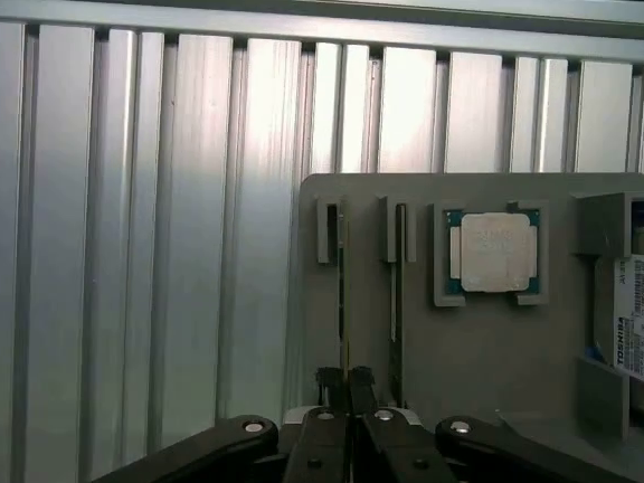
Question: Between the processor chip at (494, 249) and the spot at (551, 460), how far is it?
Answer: Close to 16.9 centimetres.

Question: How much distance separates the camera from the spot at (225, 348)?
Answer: I'd say 25.8 centimetres.

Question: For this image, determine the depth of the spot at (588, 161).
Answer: 26.7 centimetres or so.

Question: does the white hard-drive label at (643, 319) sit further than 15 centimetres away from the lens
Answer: Yes

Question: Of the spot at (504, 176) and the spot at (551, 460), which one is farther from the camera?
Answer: That would be the spot at (504, 176).

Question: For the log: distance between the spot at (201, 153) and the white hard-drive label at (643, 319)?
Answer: That's roughly 24.9 centimetres.

